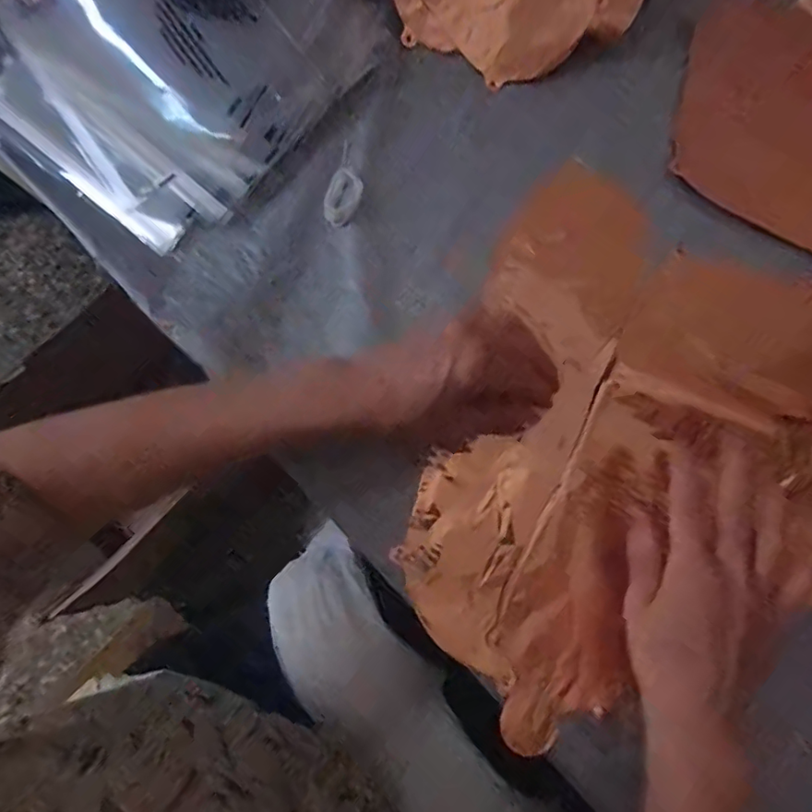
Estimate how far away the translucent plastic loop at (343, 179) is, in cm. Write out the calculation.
Edges: (350, 144), (323, 216)
True size ≈ 6.4 cm
Apparent size = √((350 - 323)² + (216 - 144)²) = 77 px
Focal length ≈ 540 px
Distance from the camera = focal length · true size / apparent size = 540 · 6.4 / 77 = 44.9 cm
